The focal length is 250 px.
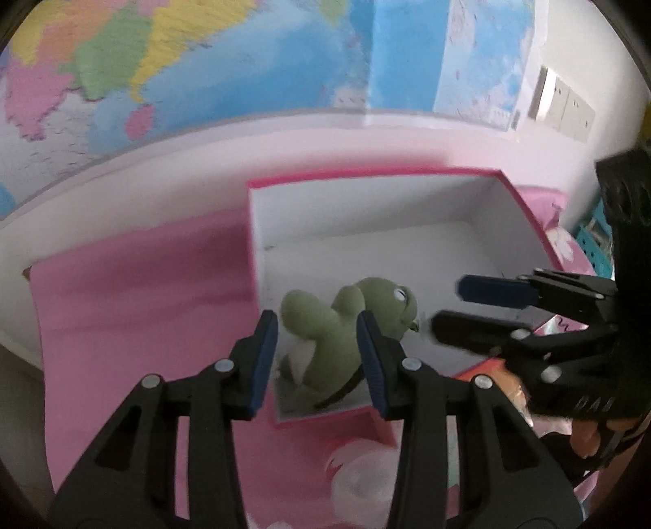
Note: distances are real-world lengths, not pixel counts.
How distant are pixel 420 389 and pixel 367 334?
40mm

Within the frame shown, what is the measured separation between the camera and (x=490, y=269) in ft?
0.845

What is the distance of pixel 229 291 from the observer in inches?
9.87

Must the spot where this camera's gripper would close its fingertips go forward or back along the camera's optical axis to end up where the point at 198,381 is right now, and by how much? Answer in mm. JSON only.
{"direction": "back", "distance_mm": 64}

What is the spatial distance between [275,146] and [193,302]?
17.9 cm

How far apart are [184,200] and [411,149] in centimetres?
24.1

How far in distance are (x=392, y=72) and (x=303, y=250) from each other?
19.7 cm

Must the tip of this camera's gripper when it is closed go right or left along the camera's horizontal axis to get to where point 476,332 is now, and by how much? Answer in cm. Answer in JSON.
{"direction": "right", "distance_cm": 7.4}

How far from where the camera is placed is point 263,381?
0.265ft

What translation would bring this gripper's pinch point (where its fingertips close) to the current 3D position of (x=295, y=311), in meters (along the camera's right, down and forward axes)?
(-0.012, -0.001, 0.017)

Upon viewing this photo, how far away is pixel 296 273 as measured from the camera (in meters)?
0.250

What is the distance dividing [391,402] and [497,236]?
11.12 inches

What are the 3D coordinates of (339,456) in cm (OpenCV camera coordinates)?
(1.1, 9.4, 8.9)

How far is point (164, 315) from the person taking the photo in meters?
0.231

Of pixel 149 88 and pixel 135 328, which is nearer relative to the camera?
pixel 149 88

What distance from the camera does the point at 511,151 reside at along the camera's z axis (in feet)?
0.816

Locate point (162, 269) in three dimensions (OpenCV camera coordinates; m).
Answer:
(-0.173, 0.015, 0.244)

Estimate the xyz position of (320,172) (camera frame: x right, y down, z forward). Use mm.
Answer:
(3, -69, 199)

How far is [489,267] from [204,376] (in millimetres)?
317

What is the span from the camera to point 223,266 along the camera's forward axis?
259 millimetres

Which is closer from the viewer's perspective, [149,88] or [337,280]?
[149,88]

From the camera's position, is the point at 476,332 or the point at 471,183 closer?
the point at 476,332

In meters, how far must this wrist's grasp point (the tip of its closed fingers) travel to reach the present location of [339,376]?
0.045

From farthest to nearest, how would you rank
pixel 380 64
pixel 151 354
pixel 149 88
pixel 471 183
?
pixel 471 183 > pixel 151 354 > pixel 380 64 > pixel 149 88

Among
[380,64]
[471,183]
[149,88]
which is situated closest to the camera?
[149,88]

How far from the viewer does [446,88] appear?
0.178m

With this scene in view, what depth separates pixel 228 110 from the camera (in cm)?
17.0
